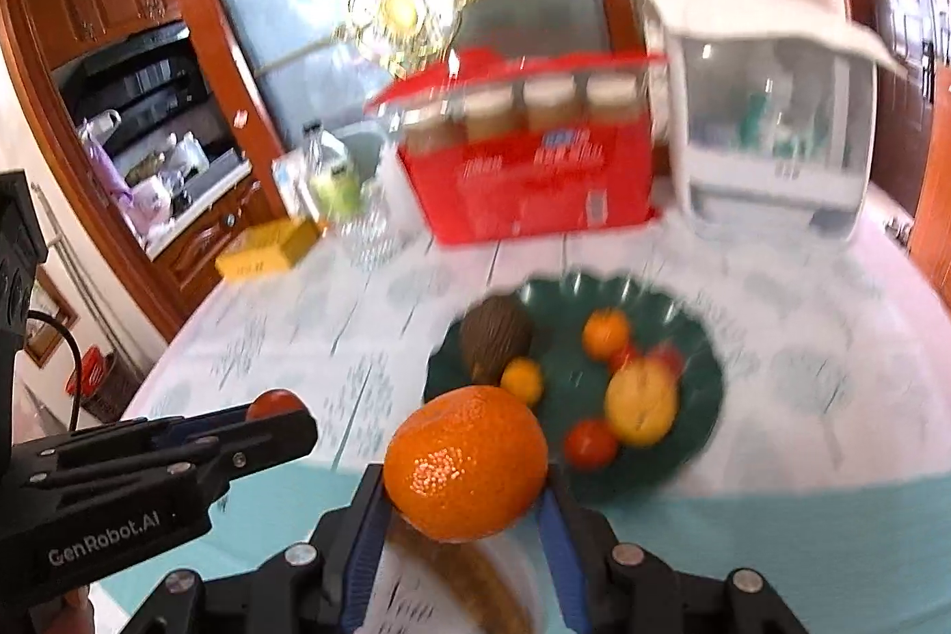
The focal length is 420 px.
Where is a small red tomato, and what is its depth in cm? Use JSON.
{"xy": [591, 445], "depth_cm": 26.6}
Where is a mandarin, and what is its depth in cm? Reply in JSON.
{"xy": [466, 464], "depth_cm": 9.8}
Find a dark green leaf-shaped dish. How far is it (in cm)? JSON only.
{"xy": [557, 306], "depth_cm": 38.9}
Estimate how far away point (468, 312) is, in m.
0.35
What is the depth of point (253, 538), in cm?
31.0
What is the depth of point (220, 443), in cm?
12.5
